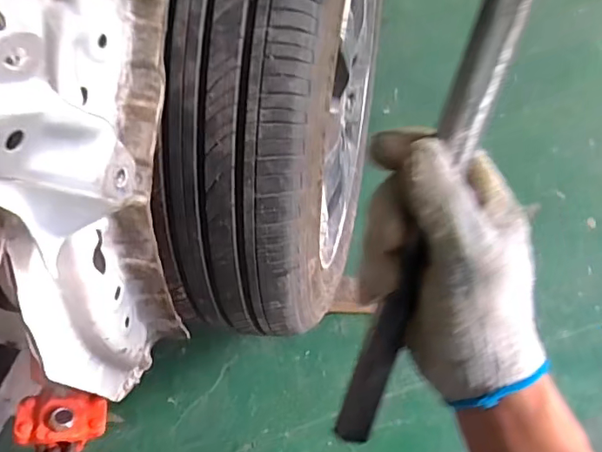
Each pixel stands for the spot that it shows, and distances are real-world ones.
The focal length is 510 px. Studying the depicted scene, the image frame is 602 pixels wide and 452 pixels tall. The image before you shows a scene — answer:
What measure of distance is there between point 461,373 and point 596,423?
2.316 feet

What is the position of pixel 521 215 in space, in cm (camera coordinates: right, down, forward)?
(11.8, -0.5, 26.1)

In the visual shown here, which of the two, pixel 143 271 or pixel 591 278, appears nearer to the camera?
pixel 143 271

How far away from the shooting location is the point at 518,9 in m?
0.23

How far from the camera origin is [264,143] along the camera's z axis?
427mm

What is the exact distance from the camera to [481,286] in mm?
231

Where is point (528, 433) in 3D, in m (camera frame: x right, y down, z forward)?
(0.115, 0.105, 0.246)

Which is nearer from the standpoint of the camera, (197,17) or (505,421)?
(505,421)

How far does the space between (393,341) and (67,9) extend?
0.24 meters

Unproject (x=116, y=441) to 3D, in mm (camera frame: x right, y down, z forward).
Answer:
(-282, 334, 818)

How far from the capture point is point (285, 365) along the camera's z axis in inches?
33.86

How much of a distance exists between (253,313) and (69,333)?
0.817 ft

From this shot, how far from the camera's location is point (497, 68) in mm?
241

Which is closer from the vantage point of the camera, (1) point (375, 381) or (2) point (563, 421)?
(2) point (563, 421)

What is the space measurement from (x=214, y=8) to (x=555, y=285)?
2.550 feet

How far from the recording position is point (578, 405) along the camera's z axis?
79.2 cm

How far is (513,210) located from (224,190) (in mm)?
259

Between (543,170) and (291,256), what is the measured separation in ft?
2.43

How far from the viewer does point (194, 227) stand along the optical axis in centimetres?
47.6

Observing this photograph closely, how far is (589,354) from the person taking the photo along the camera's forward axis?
2.633ft

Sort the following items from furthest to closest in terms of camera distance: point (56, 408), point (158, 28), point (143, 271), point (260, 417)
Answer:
point (260, 417) → point (56, 408) → point (143, 271) → point (158, 28)

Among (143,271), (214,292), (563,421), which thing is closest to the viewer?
(563,421)

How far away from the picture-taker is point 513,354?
241 millimetres
